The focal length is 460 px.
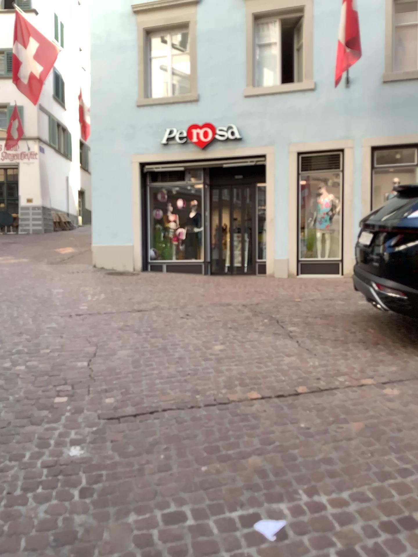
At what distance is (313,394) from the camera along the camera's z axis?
3.33m

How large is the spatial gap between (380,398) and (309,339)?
1.43 metres

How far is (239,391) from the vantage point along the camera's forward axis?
134 inches

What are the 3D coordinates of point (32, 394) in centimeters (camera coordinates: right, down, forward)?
(-129, 85, 334)

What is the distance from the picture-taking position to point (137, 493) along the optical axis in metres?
2.20

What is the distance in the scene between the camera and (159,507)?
2.10 m

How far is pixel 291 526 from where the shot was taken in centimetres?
196

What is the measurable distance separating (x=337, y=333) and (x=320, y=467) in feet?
8.53

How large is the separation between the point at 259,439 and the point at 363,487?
67 centimetres

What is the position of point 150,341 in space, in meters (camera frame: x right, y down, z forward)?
(-0.59, 0.64, 4.57)

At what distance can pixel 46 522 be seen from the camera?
201cm

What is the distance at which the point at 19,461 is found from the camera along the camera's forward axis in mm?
2475

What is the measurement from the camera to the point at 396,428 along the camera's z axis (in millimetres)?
2785

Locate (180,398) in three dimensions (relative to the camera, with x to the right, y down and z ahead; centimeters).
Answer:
(-21, 87, 329)

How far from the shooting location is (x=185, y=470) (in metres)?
2.40

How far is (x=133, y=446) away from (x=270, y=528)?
3.28ft
